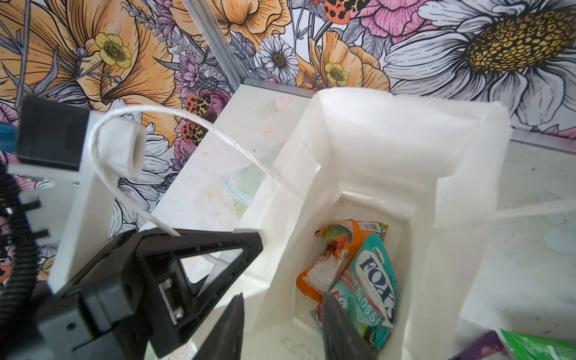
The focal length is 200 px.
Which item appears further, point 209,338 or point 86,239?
point 86,239

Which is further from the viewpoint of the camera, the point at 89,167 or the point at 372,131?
the point at 372,131

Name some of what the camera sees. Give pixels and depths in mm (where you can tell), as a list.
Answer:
- orange-white packet (330, 265)
- bag (389, 140): 173 mm

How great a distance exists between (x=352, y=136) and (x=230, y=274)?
6.00 inches

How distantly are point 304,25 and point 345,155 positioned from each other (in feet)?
1.161

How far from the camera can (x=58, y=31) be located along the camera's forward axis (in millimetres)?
365

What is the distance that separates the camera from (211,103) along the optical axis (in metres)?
0.662

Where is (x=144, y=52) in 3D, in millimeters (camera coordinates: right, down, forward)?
(-323, -305, 474)

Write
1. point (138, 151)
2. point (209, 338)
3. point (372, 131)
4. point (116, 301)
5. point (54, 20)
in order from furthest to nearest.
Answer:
1. point (54, 20)
2. point (372, 131)
3. point (138, 151)
4. point (116, 301)
5. point (209, 338)

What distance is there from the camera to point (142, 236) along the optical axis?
132 millimetres

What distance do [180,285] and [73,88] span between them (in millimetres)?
511

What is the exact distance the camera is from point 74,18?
37.5 centimetres

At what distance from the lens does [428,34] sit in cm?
32.3

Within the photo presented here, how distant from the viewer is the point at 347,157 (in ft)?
0.732

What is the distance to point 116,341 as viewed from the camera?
9.1 cm

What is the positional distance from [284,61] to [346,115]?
455 mm

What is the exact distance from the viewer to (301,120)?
17.6 centimetres

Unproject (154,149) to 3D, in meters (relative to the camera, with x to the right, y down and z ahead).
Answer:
(-0.361, -0.109, 0.567)
